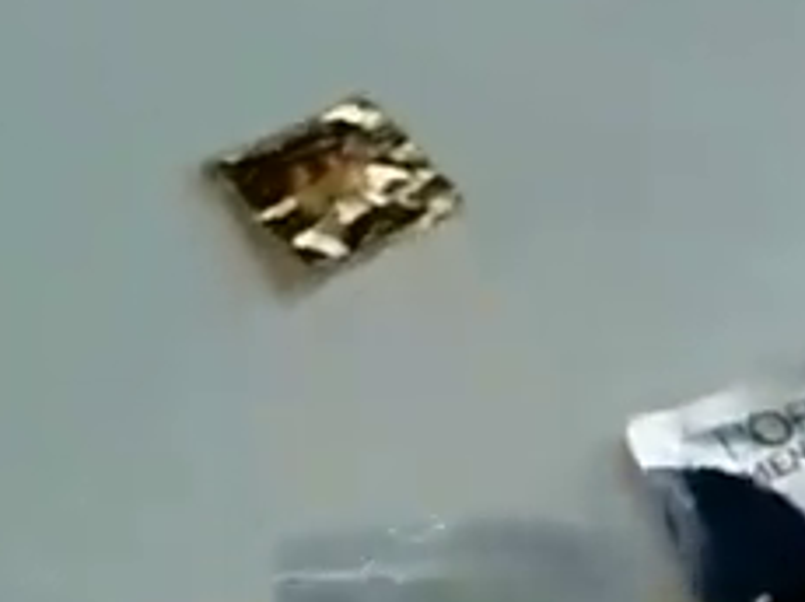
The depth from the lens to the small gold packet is 23 centimeters.
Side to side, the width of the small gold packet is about 6 centimeters.
